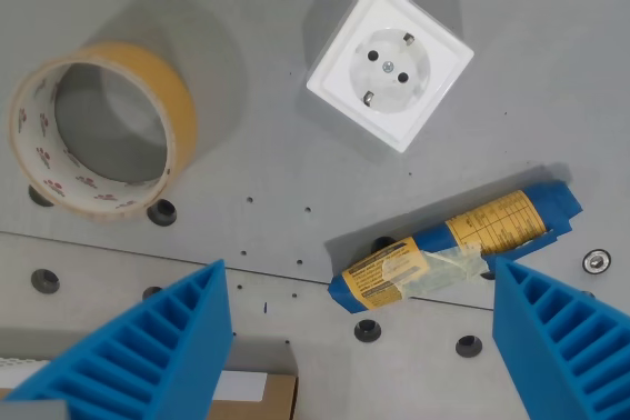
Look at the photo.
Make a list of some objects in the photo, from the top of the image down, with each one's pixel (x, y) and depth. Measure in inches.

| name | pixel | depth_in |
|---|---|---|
| white power socket | [389, 65] | 13.6 |
| yellow tape roll | [36, 142] | 14.4 |
| blue yellow wrapped package | [526, 220] | 15.3 |

